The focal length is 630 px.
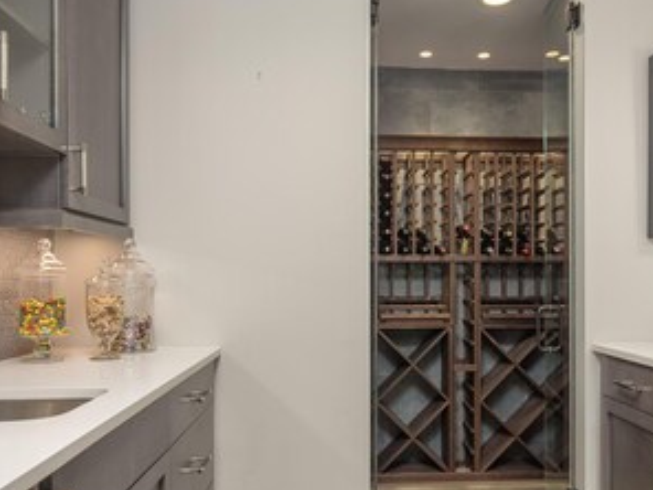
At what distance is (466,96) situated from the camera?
3.86 meters

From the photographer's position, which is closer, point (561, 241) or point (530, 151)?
point (561, 241)

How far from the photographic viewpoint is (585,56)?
2487 millimetres

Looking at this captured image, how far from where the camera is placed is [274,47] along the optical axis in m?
2.49

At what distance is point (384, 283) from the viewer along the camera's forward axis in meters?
3.71

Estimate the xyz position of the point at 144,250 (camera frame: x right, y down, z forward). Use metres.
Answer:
(-0.68, 0.03, 2.44)

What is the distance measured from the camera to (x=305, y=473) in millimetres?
2390

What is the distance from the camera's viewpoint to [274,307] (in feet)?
8.00

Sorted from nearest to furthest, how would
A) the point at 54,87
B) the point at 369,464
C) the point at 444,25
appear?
the point at 54,87 → the point at 369,464 → the point at 444,25

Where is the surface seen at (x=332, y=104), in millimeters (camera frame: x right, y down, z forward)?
(28, -531, 2467)

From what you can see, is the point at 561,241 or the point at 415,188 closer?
the point at 561,241

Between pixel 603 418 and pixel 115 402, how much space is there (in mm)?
1896

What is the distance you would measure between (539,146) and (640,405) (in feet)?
6.69

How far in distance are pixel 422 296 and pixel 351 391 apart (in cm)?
139

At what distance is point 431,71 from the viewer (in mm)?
3869

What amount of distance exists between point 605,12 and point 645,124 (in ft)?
1.55

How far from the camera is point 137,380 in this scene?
5.21 ft

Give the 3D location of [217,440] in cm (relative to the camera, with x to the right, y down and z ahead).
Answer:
(-41, 75, 240)

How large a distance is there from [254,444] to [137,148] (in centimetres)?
120

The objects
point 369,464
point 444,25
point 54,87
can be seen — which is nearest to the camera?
point 54,87

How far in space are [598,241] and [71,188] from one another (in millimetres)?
1895

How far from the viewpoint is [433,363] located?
12.0 feet

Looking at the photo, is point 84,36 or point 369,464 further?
point 369,464
